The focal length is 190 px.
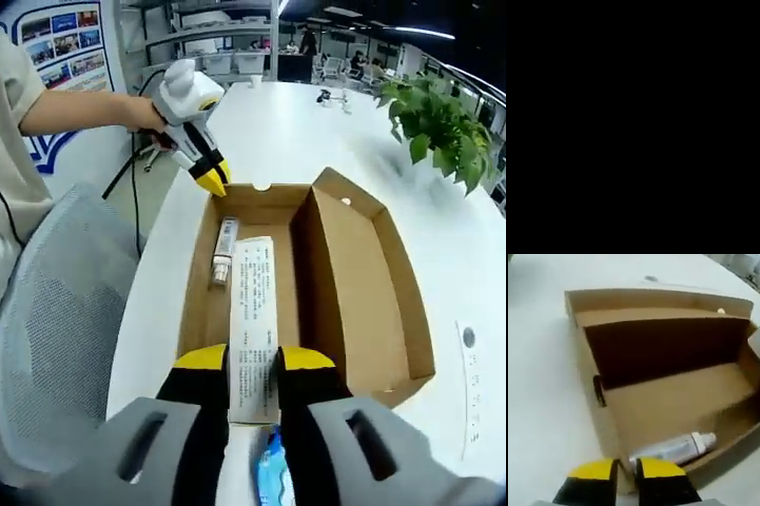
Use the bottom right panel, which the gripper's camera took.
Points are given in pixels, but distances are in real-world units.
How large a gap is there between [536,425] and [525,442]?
2.6 centimetres

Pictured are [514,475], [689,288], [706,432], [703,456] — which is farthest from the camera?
[689,288]

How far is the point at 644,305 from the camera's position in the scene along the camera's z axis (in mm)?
351

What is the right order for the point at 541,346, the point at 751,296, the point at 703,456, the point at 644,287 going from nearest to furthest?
the point at 703,456 → the point at 541,346 → the point at 644,287 → the point at 751,296

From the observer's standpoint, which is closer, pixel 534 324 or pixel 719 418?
pixel 719 418

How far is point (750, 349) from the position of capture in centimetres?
29.0

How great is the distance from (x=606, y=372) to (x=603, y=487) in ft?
0.56

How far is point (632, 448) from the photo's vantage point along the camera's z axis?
7.84 inches

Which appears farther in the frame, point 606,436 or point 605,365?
point 605,365

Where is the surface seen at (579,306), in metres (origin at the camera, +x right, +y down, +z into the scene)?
(-0.095, -0.129, 0.301)

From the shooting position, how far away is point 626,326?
198 mm

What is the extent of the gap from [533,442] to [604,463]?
12.4cm

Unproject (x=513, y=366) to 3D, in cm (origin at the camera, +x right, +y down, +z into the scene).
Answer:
(-17.6, -1.9, 23.2)

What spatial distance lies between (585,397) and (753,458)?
254 mm

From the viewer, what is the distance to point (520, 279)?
0.39 meters

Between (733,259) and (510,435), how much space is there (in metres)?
5.26

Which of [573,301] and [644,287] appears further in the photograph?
[644,287]

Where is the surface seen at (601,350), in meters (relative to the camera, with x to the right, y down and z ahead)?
(-0.036, -0.033, 0.207)

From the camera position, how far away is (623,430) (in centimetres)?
21.0

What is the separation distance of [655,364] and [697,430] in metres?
0.11

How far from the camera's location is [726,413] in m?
0.25

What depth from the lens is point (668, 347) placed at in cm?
24.7

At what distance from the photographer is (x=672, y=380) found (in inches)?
10.62
